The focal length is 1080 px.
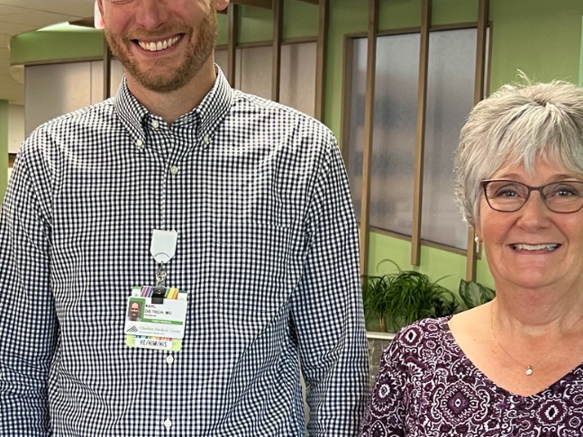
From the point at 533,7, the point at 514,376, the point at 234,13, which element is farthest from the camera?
the point at 234,13

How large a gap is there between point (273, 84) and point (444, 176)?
1752 millimetres

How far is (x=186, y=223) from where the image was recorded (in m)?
1.94

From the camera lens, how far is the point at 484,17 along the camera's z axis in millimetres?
8416

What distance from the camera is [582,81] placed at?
8284mm

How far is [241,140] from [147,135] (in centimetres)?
18

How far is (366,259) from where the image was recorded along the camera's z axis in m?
9.31

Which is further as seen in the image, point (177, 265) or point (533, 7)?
point (533, 7)

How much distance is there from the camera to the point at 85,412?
6.28ft

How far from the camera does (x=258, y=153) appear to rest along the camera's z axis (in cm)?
199

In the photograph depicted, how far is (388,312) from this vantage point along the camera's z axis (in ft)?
27.9

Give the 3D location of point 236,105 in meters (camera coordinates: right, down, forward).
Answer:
(-0.10, -0.21, 2.04)

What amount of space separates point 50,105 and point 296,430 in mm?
9921

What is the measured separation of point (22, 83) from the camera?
517 inches

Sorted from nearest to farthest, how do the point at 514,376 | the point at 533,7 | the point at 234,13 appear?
1. the point at 514,376
2. the point at 533,7
3. the point at 234,13

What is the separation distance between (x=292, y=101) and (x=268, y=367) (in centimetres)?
783

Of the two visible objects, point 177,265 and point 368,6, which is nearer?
point 177,265

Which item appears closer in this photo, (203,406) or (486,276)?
(203,406)

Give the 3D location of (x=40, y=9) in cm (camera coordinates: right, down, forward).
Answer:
(-207, -173, 874)

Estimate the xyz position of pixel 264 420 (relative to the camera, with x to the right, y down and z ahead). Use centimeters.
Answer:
(-5, 36, 194)

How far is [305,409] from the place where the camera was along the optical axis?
2262 millimetres

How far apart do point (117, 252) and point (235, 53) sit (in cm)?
823

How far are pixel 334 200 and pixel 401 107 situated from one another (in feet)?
23.4
